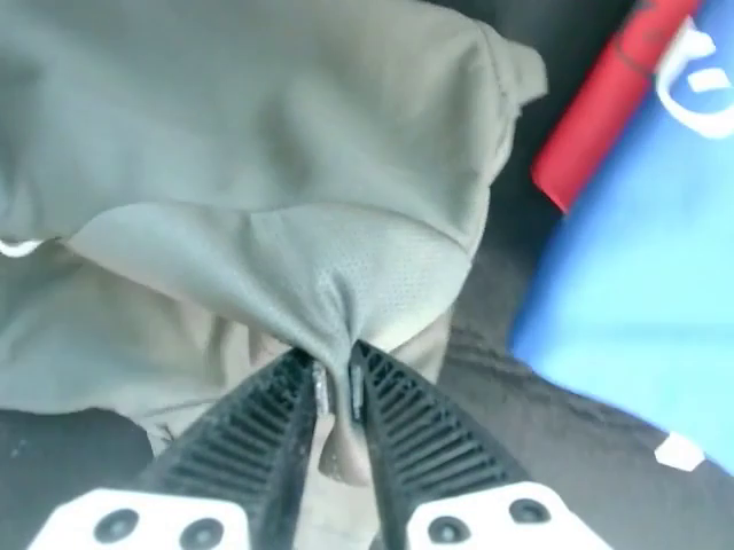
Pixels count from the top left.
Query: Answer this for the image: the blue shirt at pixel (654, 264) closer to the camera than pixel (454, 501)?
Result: no
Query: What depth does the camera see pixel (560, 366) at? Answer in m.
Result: 0.172 m
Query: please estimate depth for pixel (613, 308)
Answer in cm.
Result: 17.0 cm
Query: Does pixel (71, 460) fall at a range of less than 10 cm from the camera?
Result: no
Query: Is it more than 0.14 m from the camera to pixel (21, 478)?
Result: yes
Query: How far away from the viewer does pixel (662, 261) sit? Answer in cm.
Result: 16.7 cm
